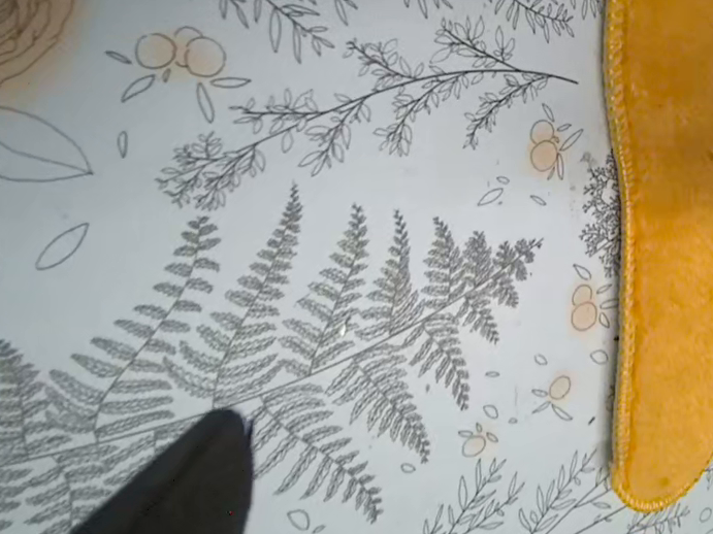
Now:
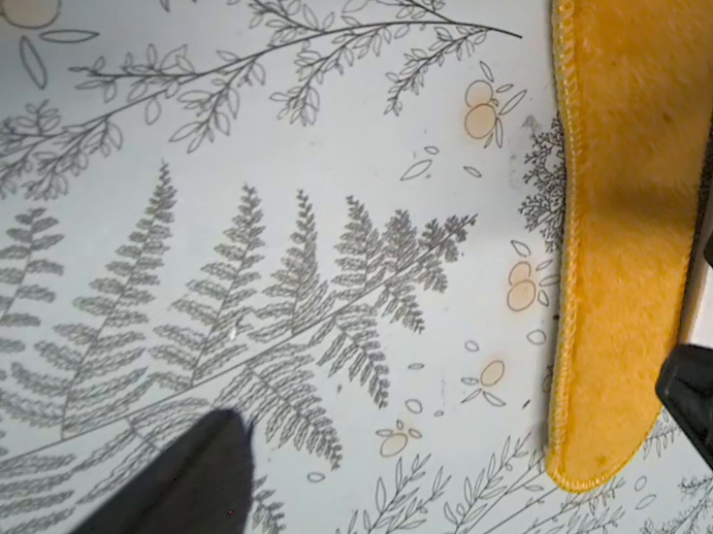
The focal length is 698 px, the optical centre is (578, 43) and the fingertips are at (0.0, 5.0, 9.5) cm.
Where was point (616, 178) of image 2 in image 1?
[666, 210]
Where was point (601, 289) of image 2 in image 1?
[656, 313]
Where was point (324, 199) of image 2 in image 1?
[416, 219]
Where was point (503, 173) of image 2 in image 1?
[565, 202]
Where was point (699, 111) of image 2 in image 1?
out of view
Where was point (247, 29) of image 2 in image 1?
[357, 76]
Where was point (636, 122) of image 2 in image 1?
[681, 158]
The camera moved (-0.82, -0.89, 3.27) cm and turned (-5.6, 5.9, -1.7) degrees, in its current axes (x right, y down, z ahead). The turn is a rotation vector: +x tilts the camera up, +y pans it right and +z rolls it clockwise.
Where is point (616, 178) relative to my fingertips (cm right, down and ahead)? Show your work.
Same point in image 1: (666, 210)
Lens distortion: small, but non-square pixels can throw off triangulation
Estimated depth ≈ 22.7 cm
Right of the camera ≈ 1.2 cm
Down from the camera ≈ 4.1 cm
Offset = (right, down, depth) - fingertips = (1.2, 4.1, 22.7) - (0.0, 5.0, 9.5) = (1.2, -0.9, 13.2) cm
If I closed now, would that point be between the fingertips? no
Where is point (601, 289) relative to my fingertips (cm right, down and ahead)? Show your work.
Same point in image 1: (656, 313)
Lens distortion: small
With the camera's turn undone = (656, 313) rotated by (5.6, -5.9, 1.7) degrees = (576, 237)
Disparity in y = 237 - 289 = -52 px
Pixels from centre = 237 - 43 = 194 px
Depth = (focal length × move down - pixels from centre × move ahead) / disparity = (698 × (-0.89) - 194 × 3.27) / (-52) = (-621.22 - 634.38) / (-52) = -1255.6 / (-52) = 24.1 cm
Right of the camera ≈ 0.8 cm
Down from the camera ≈ 8.0 cm
Offset = (right, down, depth) - fingertips = (0.8, 8.0, 24.1) - (0.0, 5.0, 9.5) = (0.8, 3.0, 14.6) cm
If I closed now, would that point be between the fingertips? no
